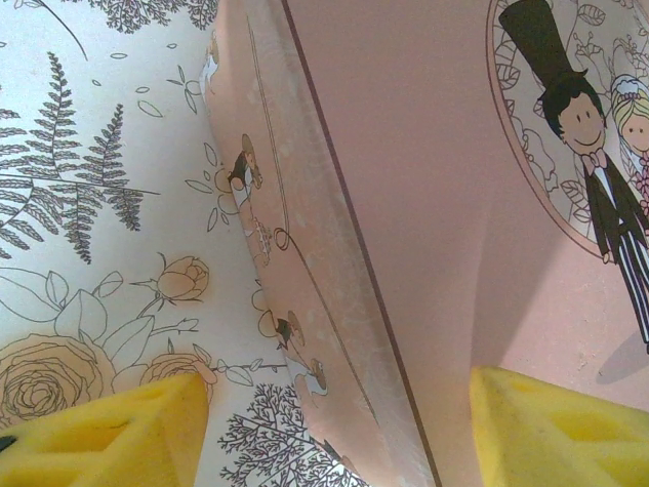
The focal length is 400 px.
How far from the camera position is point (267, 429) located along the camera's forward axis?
0.16 m

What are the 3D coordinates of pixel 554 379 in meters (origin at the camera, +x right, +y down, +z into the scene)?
(0.062, 0.037, 0.106)

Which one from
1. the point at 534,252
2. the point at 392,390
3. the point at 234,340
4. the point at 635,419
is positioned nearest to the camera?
the point at 635,419

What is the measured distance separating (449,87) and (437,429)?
0.284ft

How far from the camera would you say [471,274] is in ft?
0.33

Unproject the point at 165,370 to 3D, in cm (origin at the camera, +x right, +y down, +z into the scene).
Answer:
(-5.8, 4.6, 14.4)

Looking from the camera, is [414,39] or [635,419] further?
[414,39]

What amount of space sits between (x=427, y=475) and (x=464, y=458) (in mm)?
10

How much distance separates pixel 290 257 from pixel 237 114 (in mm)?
52

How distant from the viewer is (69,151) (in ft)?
0.47

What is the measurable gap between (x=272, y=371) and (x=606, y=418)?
0.386 ft

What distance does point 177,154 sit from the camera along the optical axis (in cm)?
16.0

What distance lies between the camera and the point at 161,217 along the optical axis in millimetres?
153

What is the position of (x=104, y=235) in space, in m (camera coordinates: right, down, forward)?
(-0.080, -0.003, 0.144)

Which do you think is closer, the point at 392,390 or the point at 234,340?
the point at 392,390

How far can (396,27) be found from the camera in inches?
4.08

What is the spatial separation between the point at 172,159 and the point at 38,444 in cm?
11.6

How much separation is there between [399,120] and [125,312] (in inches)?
4.49

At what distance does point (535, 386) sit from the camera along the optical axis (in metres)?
0.08

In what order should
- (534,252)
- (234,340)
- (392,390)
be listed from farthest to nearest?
1. (234,340)
2. (534,252)
3. (392,390)

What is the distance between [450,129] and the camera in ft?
0.35

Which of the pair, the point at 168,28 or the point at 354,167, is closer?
the point at 354,167

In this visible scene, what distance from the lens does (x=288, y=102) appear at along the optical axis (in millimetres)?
95
